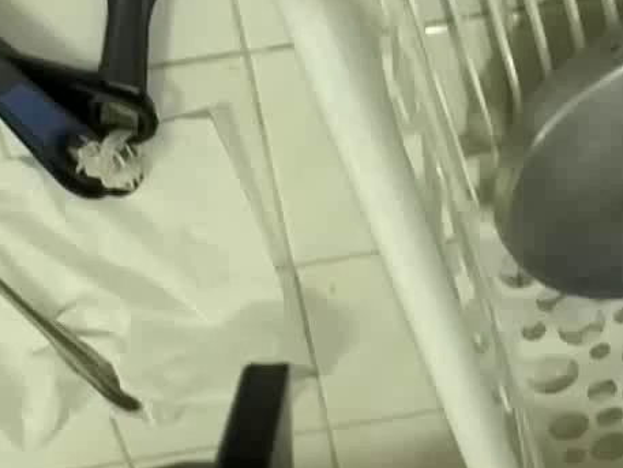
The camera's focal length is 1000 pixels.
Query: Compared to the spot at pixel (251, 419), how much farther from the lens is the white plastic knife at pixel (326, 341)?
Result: No white plastic knife in this image.
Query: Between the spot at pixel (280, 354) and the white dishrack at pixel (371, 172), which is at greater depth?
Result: The spot at pixel (280, 354).
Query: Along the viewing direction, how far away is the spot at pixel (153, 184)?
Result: 18 in.
